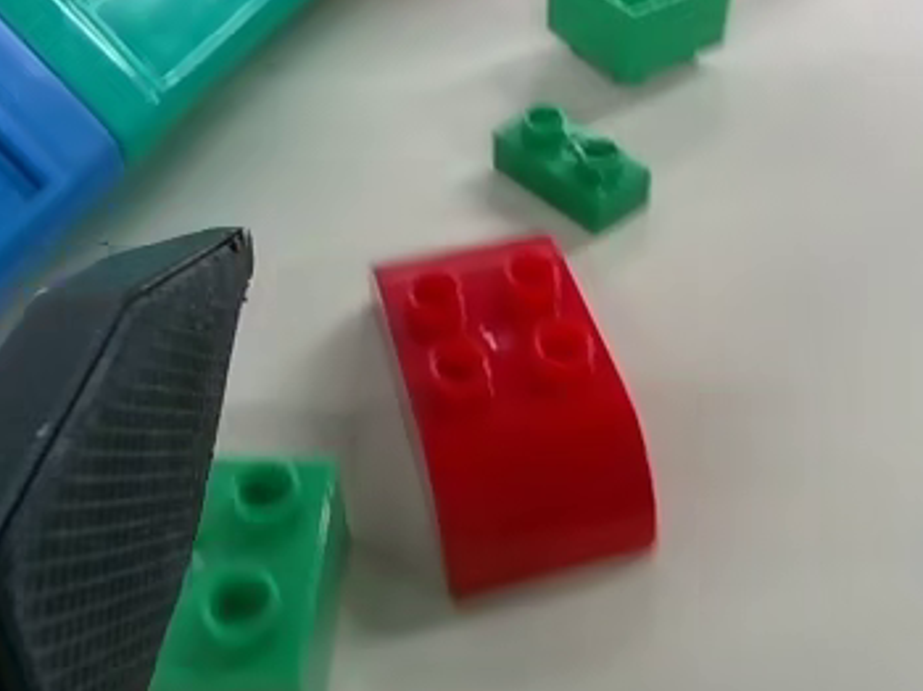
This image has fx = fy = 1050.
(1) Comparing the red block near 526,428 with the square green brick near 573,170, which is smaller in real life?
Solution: The square green brick.
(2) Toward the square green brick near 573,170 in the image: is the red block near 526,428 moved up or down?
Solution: Up.
